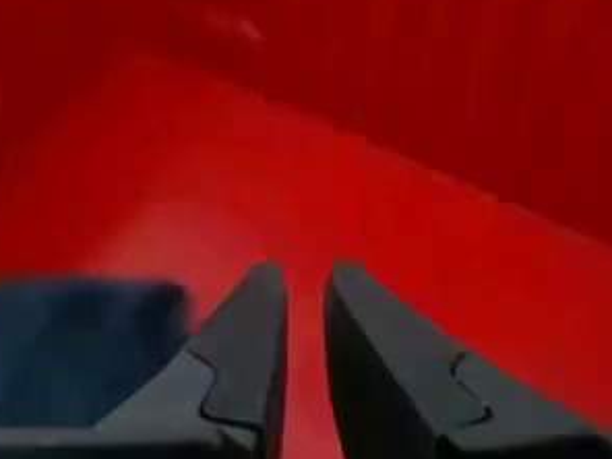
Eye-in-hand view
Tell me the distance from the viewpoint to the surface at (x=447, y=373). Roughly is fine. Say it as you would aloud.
seven centimetres
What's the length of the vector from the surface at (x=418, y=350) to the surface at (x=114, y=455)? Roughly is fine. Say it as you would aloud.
five centimetres
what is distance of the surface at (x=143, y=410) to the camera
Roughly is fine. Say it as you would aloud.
six centimetres
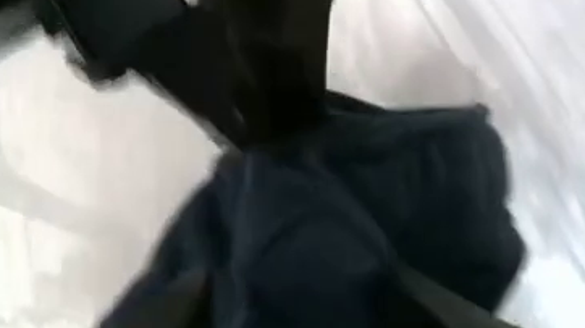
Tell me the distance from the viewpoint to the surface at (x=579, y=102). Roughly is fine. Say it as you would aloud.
nineteen centimetres
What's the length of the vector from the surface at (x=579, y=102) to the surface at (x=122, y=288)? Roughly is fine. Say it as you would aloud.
nineteen centimetres
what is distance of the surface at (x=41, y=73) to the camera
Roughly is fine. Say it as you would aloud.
twenty-seven centimetres
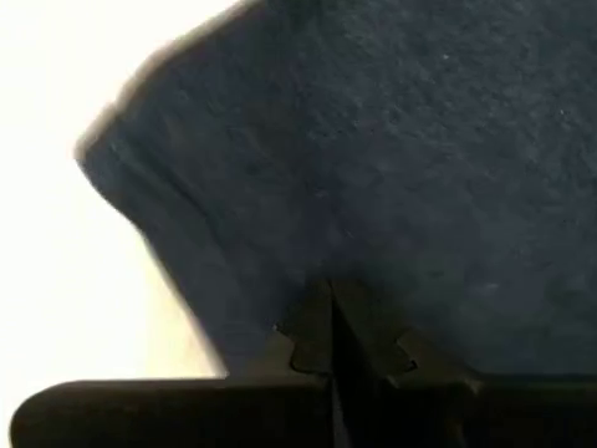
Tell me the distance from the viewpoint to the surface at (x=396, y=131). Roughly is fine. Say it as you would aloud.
twelve centimetres
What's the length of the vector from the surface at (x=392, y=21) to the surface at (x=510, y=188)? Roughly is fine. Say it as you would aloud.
six centimetres
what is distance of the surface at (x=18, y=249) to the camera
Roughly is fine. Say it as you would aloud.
fourteen centimetres
